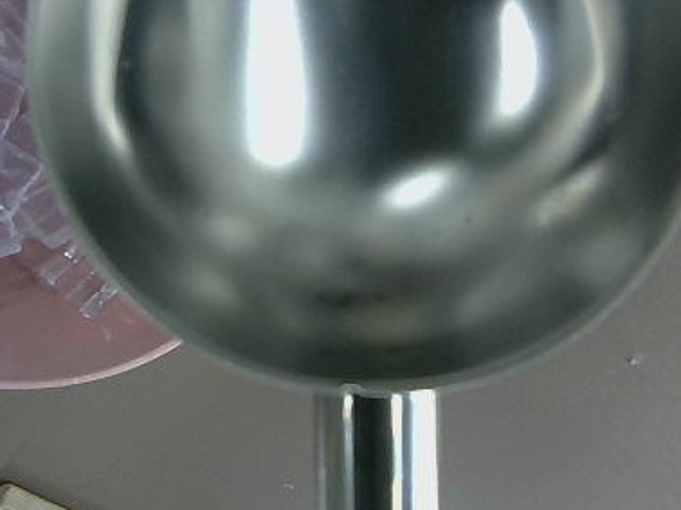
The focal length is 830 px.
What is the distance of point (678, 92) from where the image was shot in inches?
6.21

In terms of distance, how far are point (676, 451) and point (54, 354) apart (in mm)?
338

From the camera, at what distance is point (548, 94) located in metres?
0.133

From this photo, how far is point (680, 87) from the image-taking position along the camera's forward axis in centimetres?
16.0

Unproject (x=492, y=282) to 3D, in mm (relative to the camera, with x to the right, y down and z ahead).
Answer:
(23, 4, 126)

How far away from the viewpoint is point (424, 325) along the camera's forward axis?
12.3 cm

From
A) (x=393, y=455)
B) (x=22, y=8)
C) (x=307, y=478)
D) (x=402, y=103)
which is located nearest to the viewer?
(x=393, y=455)

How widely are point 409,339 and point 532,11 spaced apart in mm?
58

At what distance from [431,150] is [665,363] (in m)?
0.346

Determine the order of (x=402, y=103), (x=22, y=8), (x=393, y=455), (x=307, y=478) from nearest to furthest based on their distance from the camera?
(x=393, y=455)
(x=402, y=103)
(x=22, y=8)
(x=307, y=478)

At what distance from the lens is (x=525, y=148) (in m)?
0.131

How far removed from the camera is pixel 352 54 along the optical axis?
13.2 cm

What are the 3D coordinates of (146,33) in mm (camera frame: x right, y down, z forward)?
(-30, -34, 126)

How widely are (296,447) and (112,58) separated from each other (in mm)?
362

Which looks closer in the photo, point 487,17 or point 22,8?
point 487,17

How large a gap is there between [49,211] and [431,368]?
0.227m

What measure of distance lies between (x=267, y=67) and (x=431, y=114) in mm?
27

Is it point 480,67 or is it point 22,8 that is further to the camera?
point 22,8

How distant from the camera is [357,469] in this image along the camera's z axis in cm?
10.9

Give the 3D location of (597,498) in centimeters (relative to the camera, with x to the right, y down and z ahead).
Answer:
(14.5, 13.7, 49.1)

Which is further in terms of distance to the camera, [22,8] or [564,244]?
[22,8]

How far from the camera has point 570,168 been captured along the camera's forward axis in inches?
5.14

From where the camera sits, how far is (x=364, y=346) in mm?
120
